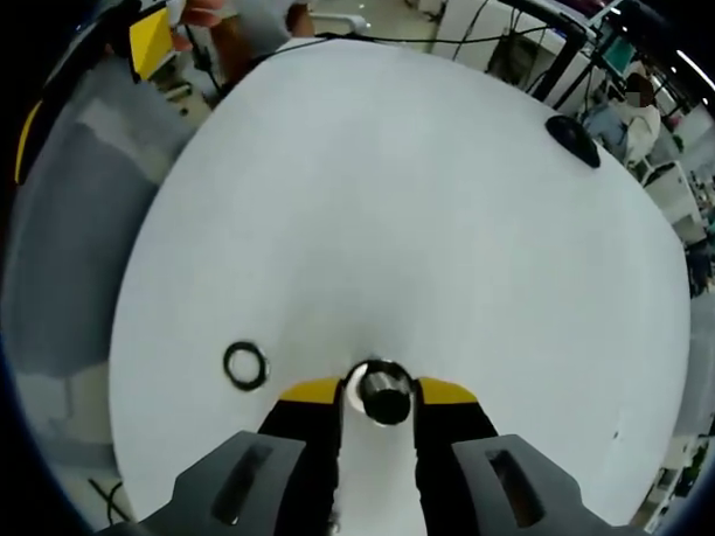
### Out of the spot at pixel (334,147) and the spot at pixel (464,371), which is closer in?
The spot at pixel (464,371)

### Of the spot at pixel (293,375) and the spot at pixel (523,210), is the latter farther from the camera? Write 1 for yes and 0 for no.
1

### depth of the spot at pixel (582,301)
16.4cm

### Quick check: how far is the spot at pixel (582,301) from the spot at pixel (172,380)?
36.9cm

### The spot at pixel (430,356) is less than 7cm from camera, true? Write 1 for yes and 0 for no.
0

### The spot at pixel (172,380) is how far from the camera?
14.0cm

